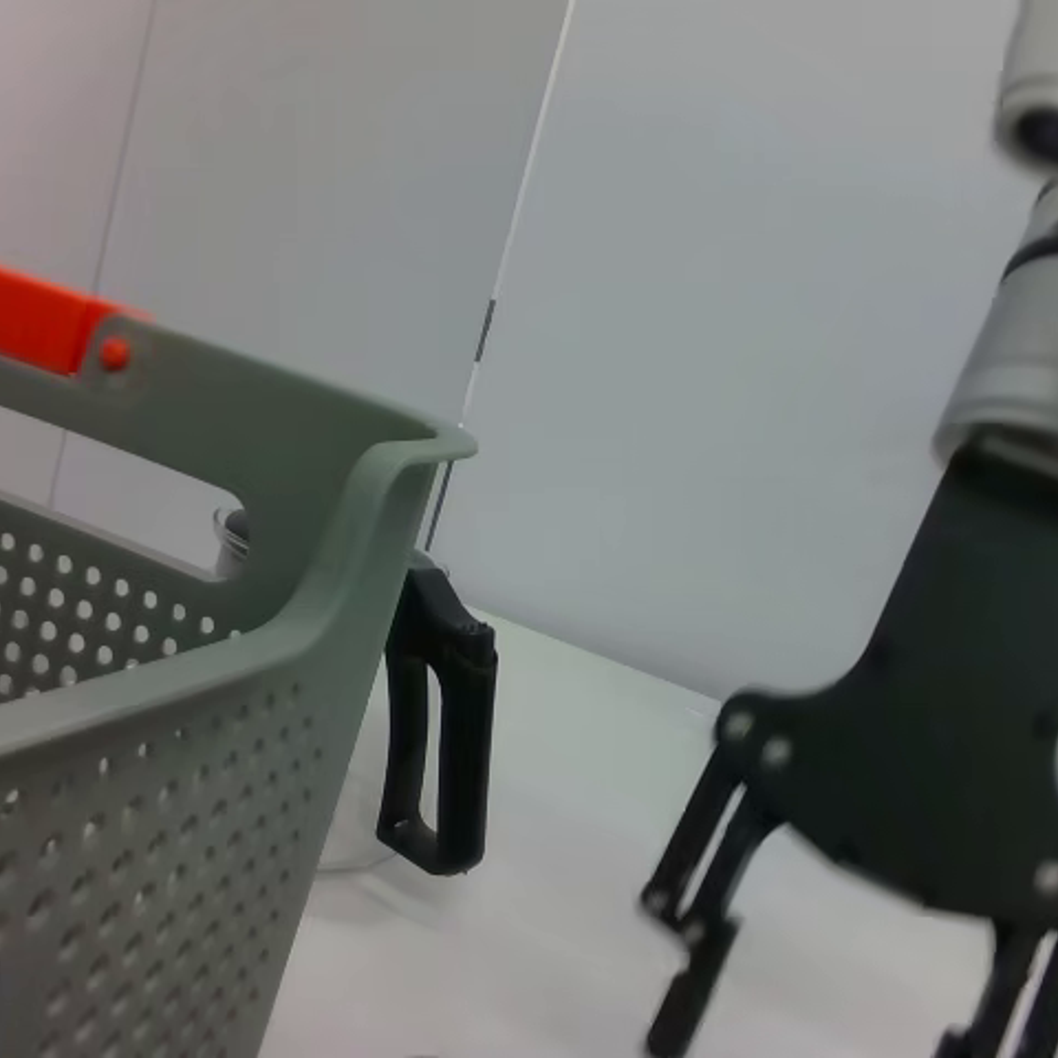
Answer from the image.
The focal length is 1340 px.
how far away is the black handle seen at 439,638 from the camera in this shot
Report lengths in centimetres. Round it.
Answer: 48
